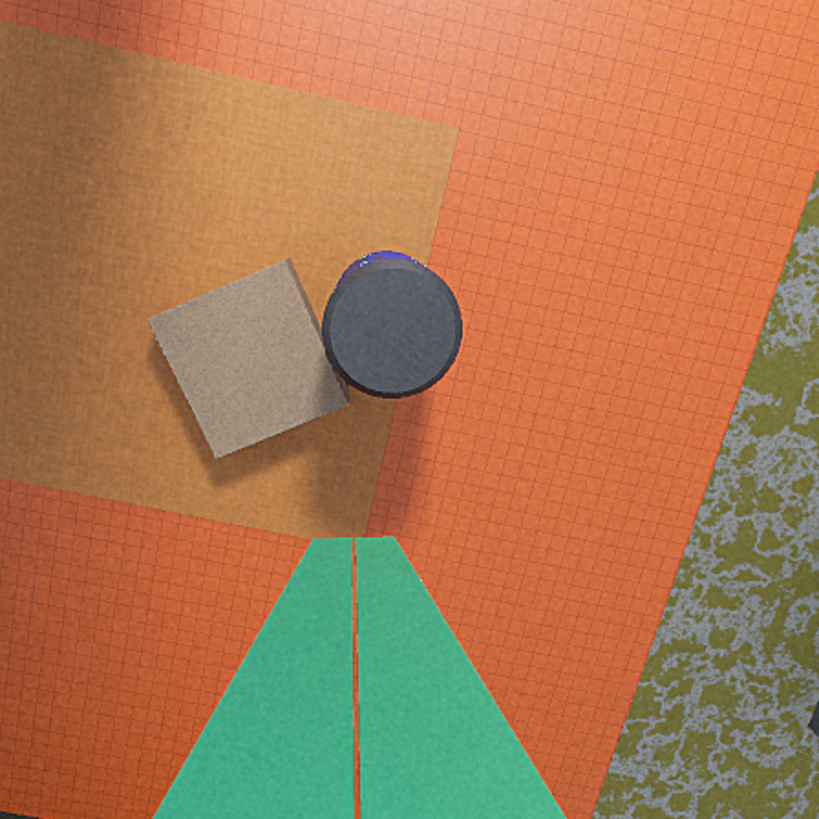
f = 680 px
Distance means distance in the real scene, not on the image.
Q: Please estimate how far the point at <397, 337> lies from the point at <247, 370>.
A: 13 centimetres.
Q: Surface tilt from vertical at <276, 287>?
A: 90 deg.
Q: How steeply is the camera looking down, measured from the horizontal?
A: 75 deg.
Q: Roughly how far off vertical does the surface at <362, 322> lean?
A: 90 deg.
